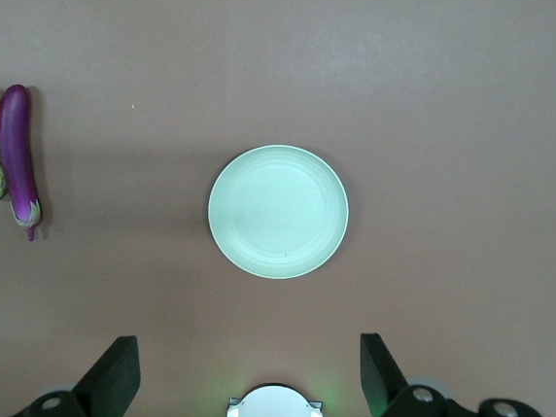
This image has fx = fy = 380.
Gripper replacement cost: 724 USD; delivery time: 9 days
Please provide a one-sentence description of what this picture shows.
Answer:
The picture shows a pale green plate on a plain greyish-brown surface, with a purple eggplant at the left edge and parts of a robotic gripper along the bottom.
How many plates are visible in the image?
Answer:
There is one plate visible in the image.
What is the depth value of the green plate @ (x=278, y=211) in inches? A rough figure will do. Digits only.
Answer:
25
distance from camera to the spot at (x=133, y=238) in inches? A rough figure will do. Digits only.
Answer:
26
Tell me how far into the scene the spot at (x=473, y=173) sits, measured from the camera. Answer in inches. A rough figure will do. Digits only.
Answer:
24
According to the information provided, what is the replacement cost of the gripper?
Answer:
The replacement cost of the gripper is 724 USD.
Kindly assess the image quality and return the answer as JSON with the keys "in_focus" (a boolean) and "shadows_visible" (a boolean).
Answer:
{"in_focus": true, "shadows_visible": true}
Find the real distance, not the image one, between the green plate @ (x=278, y=211) and the spot at (x=473, y=173). Answer in inches. A rough figure will do. Digits only.
Answer:
13
